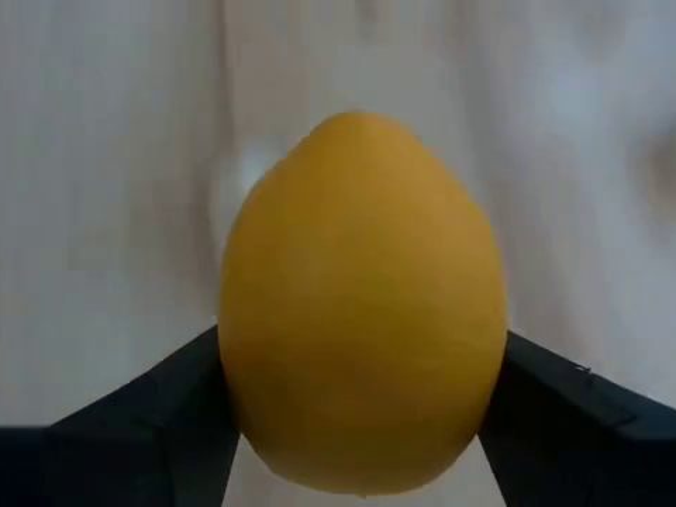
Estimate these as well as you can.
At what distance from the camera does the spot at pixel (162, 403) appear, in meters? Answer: 0.063 meters or so.
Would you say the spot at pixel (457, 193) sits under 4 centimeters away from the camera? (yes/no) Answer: No
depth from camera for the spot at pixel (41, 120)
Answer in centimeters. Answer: Somewhere near 17.9 centimeters.
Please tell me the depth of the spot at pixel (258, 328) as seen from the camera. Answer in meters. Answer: Looks like 0.072 meters.
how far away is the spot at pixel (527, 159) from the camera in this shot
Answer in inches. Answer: That's 9.2 inches.
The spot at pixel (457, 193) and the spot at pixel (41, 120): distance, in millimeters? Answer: Estimated: 178 millimeters.
